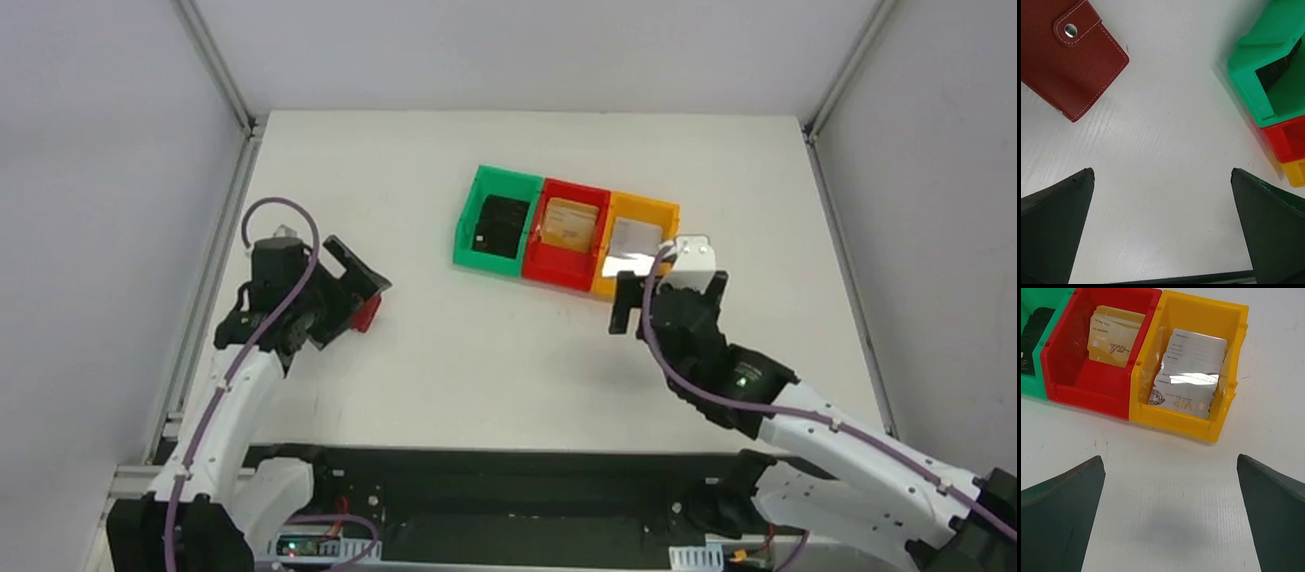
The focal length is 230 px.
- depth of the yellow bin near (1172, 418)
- Looking through the camera, the yellow bin near (1172, 418) is about 0.291 meters away.
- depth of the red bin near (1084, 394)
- Looking through the camera, the red bin near (1084, 394) is about 0.310 meters away.
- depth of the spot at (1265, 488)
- Looking through the camera, the spot at (1265, 488) is about 0.104 meters away.
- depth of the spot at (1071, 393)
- Looking through the camera, the spot at (1071, 393) is about 0.313 meters away.
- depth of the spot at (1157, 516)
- Looking through the camera, the spot at (1157, 516) is about 0.294 meters away.
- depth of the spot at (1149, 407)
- Looking through the camera, the spot at (1149, 407) is about 0.293 meters away.
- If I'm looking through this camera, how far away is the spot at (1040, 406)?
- The depth at the spot at (1040, 406) is 0.360 meters.
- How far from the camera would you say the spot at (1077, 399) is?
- The distance between the lens and the spot at (1077, 399) is 0.316 meters.
